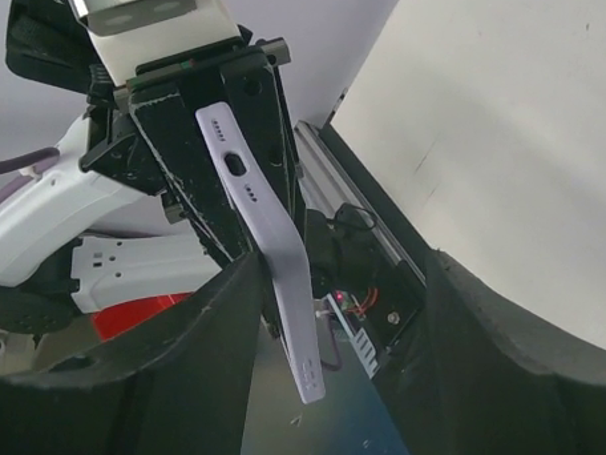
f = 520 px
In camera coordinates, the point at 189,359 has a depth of 8 cm.
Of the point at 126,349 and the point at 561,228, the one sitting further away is the point at 561,228.
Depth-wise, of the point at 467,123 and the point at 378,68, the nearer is the point at 467,123.
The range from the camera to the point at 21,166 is 38 cm.
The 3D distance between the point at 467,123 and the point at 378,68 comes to 20 cm.
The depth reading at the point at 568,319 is 43 cm.
